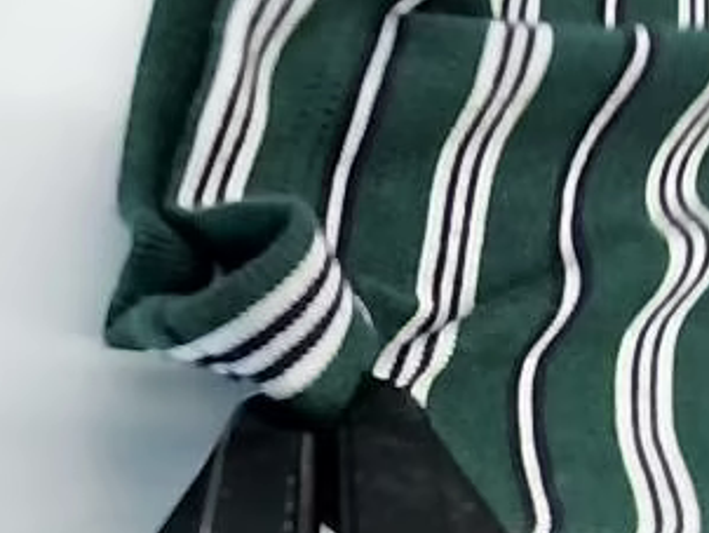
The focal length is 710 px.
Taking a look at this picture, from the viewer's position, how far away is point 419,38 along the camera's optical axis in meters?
0.125

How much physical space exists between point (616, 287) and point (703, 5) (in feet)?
0.232

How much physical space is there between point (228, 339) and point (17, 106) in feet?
0.202

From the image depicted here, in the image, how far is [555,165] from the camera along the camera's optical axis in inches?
5.18

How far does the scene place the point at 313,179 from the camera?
0.377ft

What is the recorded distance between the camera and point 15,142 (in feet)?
0.361

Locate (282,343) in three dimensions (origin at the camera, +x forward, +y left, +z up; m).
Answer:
(0.075, 0.008, -0.008)

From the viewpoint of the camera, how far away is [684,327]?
0.446 feet

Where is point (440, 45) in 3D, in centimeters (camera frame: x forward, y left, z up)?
(12.6, -1.5, 3.8)

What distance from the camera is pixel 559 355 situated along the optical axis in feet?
0.415

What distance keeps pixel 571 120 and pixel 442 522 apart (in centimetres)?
9.0

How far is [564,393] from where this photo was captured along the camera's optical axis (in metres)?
0.126

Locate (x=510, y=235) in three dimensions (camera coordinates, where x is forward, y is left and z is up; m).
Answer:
(0.127, -0.028, 0.005)

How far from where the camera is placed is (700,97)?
0.138m

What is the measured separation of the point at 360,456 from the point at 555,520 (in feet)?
0.189

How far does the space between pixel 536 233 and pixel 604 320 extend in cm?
2.1

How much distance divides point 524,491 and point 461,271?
0.125ft

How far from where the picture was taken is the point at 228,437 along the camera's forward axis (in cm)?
7.1
